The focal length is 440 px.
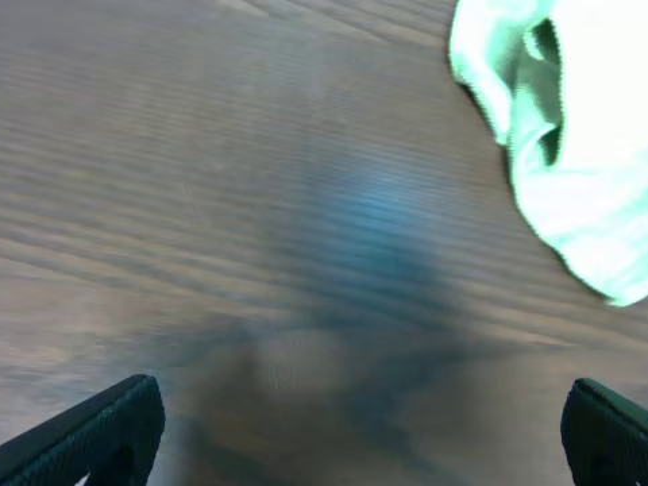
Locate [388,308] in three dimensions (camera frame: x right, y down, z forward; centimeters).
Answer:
(2.9, 2.9, 19.3)

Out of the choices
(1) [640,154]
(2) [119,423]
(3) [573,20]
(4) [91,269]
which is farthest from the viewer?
(1) [640,154]

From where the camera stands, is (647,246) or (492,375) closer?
(492,375)

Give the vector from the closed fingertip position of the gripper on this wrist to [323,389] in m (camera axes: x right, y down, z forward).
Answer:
(-0.007, 0.024, 0.080)

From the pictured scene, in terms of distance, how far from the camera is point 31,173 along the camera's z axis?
201mm

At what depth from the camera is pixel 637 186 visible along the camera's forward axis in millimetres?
230

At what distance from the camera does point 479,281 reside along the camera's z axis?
0.671 ft

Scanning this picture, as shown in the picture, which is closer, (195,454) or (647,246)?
(195,454)

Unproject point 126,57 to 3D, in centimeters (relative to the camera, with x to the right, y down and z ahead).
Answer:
(-10.3, -9.7, 23.7)

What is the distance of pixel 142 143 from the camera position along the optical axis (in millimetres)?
215

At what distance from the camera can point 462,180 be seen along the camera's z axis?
23.1 centimetres

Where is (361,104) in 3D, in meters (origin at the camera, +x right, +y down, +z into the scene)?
(0.021, -0.077, 0.245)

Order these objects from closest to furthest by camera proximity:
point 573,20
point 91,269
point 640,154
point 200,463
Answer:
point 200,463
point 91,269
point 573,20
point 640,154

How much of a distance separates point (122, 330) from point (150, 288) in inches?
0.75

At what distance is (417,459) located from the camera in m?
0.167

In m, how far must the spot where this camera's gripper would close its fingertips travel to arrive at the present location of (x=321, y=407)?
0.083

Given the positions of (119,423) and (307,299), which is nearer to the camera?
(119,423)

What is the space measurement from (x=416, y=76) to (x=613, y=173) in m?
0.126

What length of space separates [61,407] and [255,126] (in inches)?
5.81

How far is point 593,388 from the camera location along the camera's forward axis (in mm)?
81

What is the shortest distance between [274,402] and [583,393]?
0.116 meters

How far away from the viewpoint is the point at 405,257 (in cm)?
20.6

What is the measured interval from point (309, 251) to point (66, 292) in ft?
0.322

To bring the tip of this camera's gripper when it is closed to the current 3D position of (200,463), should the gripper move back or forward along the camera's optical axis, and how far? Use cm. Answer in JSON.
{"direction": "forward", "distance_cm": 6.3}

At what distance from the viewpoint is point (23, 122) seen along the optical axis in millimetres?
212

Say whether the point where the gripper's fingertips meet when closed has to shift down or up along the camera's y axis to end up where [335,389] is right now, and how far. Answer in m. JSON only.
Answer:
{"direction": "down", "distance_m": 0.025}

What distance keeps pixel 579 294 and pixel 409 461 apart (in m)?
0.119
